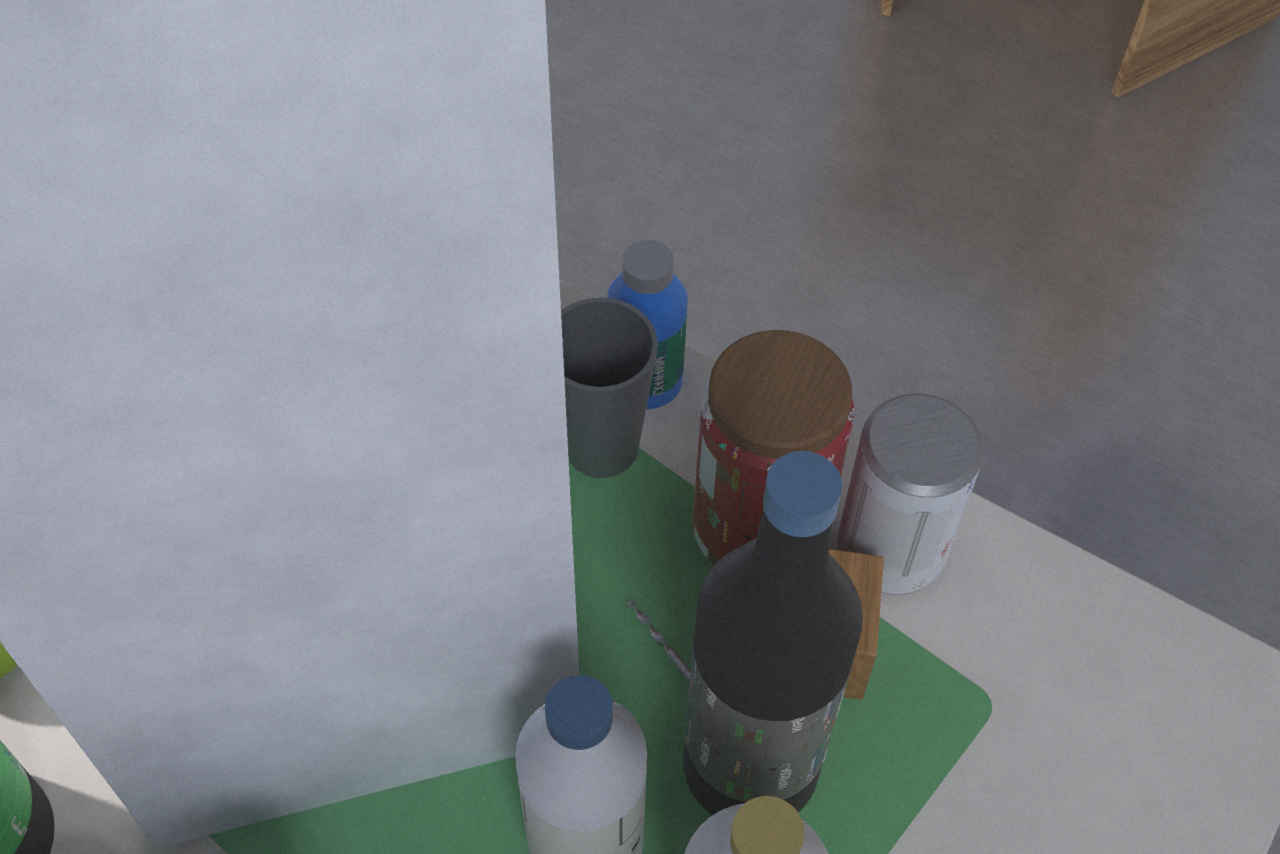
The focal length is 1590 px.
i need the depth for the bottle at pixel (x=772, y=648)
Roughly is fine. Don't use digits.

sixty-nine centimetres

Now find how far the cup at pixel (x=605, y=360) is from the point at (x=751, y=151). Roughly is fine. Don't use digits.

one hundred fifty centimetres

Checking: how far is the bottle at pixel (x=772, y=648) from the jar at pixel (x=762, y=424)? Roughly is fine. Don't use digits.

sixteen centimetres

Which one is deeper in the image, the cup at pixel (x=605, y=360) or the jar at pixel (x=762, y=424)?

the cup

